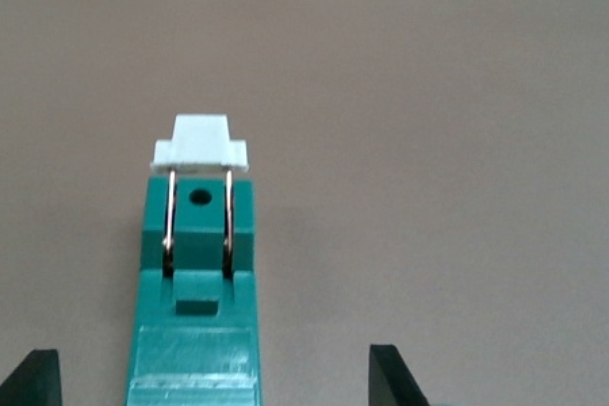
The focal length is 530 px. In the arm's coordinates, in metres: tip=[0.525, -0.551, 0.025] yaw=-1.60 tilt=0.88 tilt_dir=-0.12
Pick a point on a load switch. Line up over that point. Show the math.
Load switch: at (196, 344)
Spot straight below the gripper: (216, 363)
Error right in the picture ≈ -0.007 m
Error up in the picture ≈ 0.007 m
Picture right, in the arm's axes = (cos(yaw), sin(yaw)) = (cos(-1.60), sin(-1.60)) = (-0.029, -1.000)
Picture up, in the arm's axes = (-sin(yaw), cos(yaw)) = (1.000, -0.029)
Move = error right × picture right + error up × picture up = -0.007 × (-0.029, -1.000) + 0.007 × (1.000, -0.029) = (0.007, 0.007) m
New position = tip + move = (0.525, -0.551) + (0.007, 0.007) = (0.532, -0.544) m
Length of the move = √(0.007² + 0.007²) = 0.010 m
Lined up before the move (within 0.02 m)? 0.010 < 0.02, so yes
